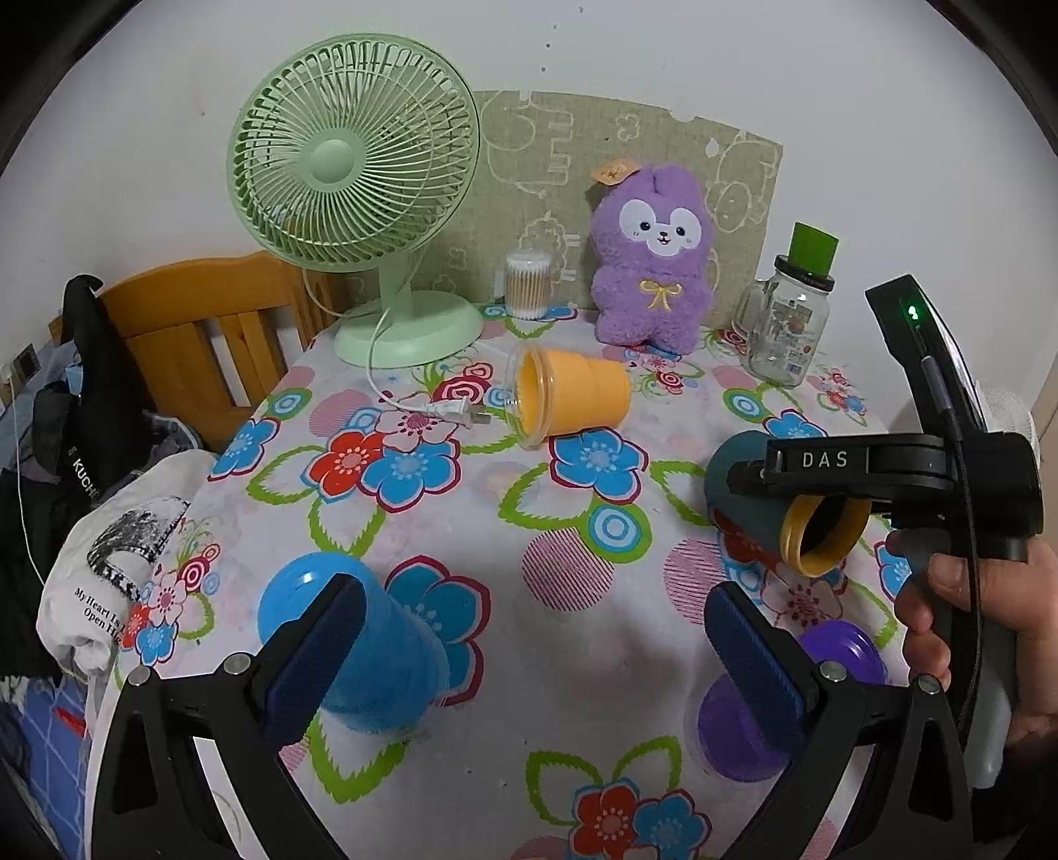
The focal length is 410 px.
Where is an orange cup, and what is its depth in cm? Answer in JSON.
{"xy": [569, 397], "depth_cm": 27.4}
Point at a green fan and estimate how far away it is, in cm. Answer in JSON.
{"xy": [358, 199], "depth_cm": 24.2}
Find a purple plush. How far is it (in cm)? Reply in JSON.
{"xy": [652, 258], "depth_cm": 37.3}
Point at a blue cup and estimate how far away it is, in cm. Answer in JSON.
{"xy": [377, 662], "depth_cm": 12.7}
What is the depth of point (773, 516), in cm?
19.3
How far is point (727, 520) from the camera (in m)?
0.26
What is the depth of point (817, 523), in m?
0.19
